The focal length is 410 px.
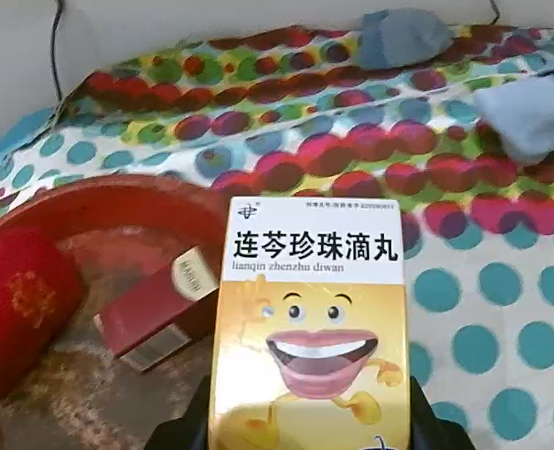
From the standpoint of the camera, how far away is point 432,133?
0.248 metres

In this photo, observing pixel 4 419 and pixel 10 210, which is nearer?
pixel 4 419

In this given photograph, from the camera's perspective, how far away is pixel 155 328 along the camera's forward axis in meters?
0.175

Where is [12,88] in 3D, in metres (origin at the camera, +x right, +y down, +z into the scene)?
(-0.267, -0.145, 0.334)

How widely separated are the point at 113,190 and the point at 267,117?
0.121m

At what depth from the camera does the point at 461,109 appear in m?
0.256

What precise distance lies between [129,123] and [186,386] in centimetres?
21.6

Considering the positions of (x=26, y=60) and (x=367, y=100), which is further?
(x=26, y=60)

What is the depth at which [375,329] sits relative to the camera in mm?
100

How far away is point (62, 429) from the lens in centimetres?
18.1

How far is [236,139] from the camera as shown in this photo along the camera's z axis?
0.884ft

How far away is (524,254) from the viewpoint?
0.187 metres

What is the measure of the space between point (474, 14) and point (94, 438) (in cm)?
42.8

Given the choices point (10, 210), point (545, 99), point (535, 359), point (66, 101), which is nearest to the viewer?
point (535, 359)

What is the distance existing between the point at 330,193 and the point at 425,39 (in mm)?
143

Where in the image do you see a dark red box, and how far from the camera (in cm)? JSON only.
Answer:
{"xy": [160, 316], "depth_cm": 17.7}

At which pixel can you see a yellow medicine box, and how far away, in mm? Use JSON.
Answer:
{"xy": [310, 369], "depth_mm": 97}

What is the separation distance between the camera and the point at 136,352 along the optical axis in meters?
0.176

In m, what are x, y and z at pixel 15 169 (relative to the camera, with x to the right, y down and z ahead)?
(-0.218, -0.052, 0.288)
